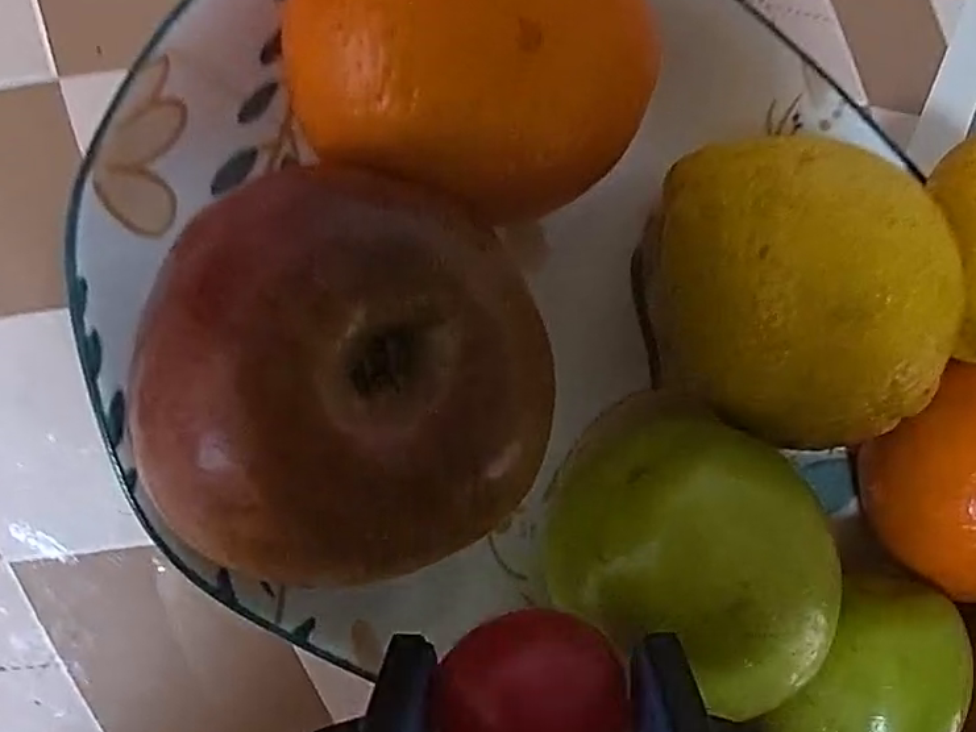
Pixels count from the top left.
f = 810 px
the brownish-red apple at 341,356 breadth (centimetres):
6
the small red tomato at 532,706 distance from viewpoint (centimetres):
11
